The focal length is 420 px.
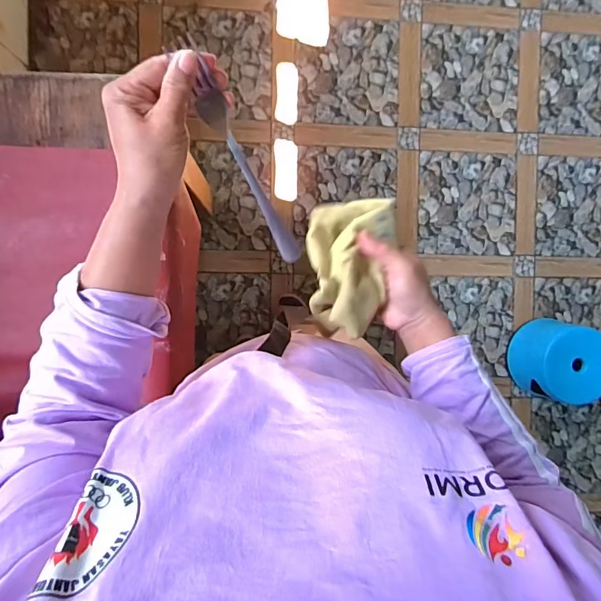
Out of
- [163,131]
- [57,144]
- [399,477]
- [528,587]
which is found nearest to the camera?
[528,587]

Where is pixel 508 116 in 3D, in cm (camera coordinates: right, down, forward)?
(68.5, -60.6, 137.4)

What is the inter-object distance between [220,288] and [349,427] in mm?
1076

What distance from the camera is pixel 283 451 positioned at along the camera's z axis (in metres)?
0.271

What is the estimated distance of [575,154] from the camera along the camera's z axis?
1400 mm

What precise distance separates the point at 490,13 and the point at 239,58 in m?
0.830

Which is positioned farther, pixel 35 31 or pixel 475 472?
pixel 35 31

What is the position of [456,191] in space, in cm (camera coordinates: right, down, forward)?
(50.7, -35.6, 136.3)

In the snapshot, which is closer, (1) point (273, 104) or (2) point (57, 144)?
(2) point (57, 144)

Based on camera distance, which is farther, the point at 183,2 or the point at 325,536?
the point at 183,2

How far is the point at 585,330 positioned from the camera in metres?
1.275

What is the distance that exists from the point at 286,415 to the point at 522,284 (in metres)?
1.358

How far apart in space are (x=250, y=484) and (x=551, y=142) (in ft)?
5.120

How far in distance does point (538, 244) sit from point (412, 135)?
22.15 inches

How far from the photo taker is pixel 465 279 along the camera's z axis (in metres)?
1.386

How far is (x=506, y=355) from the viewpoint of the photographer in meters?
1.413

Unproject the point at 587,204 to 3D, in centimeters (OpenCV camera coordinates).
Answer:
(97.0, -32.5, 141.1)

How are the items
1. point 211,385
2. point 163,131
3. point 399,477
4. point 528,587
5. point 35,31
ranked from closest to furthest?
point 528,587 < point 399,477 < point 163,131 < point 211,385 < point 35,31

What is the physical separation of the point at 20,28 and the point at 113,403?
1.377 meters

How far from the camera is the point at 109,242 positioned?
1.004 ft

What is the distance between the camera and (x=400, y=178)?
52.79 inches

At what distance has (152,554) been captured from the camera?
0.209 meters

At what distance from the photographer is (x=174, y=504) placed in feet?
0.759
